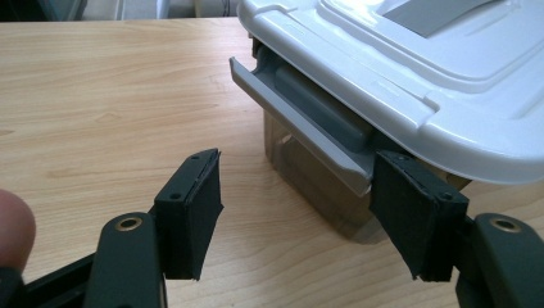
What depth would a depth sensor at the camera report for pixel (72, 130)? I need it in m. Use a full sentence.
The camera sees pixel (72, 130) at a depth of 0.242 metres.
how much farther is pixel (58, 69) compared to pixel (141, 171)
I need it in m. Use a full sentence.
Along the depth axis, pixel (58, 69) lies beyond pixel (141, 171) by 0.067 metres.
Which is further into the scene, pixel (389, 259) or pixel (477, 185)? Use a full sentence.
Comparing how far pixel (389, 259) and pixel (477, 185) are from the camera, the farther is pixel (477, 185).
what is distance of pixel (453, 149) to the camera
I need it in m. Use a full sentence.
From the lens, pixel (453, 149) is about 0.112 metres away.
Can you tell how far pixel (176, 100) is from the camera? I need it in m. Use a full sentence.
The depth of pixel (176, 100) is 0.280 metres.
